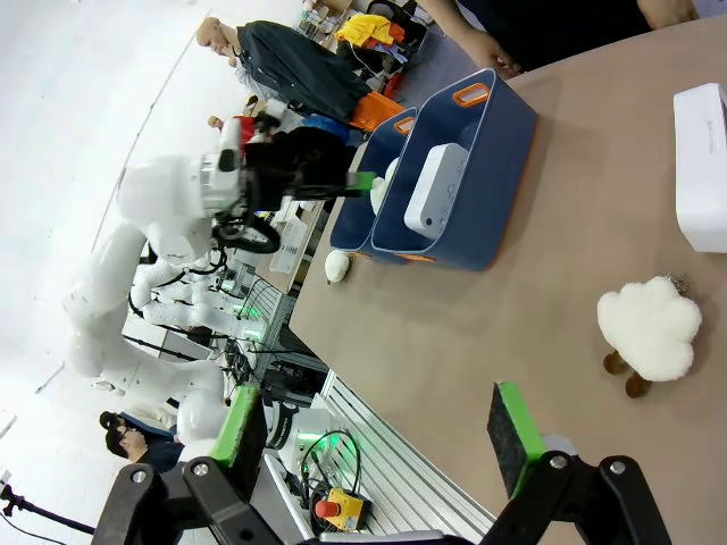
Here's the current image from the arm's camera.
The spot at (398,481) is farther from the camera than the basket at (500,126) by 256 millimeters.
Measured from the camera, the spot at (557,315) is 397 millimeters away.
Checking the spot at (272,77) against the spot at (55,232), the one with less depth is the spot at (272,77).
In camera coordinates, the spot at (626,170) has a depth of 364 millimeters.
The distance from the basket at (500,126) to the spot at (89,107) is 4699 millimeters.
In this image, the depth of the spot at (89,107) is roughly 3496 millimeters.
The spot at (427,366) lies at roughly 560 millimeters from the camera.
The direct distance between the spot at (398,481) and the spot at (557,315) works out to 511 millimeters.
